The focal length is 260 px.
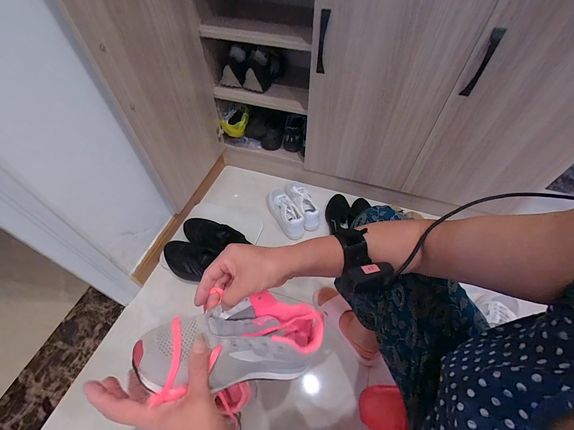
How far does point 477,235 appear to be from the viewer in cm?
29.0

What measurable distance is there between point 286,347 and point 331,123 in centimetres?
77.4

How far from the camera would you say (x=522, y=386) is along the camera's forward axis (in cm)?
21.4

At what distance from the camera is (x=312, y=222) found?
0.984m

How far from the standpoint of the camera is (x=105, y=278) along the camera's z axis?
71.7 centimetres

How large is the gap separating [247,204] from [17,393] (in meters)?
0.859

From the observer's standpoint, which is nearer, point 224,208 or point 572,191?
point 224,208

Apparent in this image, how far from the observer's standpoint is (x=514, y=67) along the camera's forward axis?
1.938ft

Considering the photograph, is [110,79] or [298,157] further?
[298,157]

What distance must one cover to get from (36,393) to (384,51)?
4.229 feet

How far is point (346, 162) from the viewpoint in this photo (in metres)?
0.996

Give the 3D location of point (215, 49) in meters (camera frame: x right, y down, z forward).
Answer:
(-0.246, -0.574, 0.905)

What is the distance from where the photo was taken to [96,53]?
51.9 centimetres

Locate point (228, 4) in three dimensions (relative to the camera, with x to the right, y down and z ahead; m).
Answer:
(-0.181, -0.649, 0.807)

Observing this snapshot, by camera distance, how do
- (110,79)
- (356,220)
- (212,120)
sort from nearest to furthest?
(356,220), (110,79), (212,120)

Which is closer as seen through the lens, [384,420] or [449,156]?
[384,420]

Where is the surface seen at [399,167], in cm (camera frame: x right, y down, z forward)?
(39.5, -16.7, 92.0)

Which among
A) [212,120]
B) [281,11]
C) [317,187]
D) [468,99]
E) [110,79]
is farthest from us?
[317,187]

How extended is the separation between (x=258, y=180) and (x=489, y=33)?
0.859 meters

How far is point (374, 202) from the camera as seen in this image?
1107mm

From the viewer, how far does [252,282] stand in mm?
316

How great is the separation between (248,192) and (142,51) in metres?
0.603

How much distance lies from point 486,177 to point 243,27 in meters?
0.906
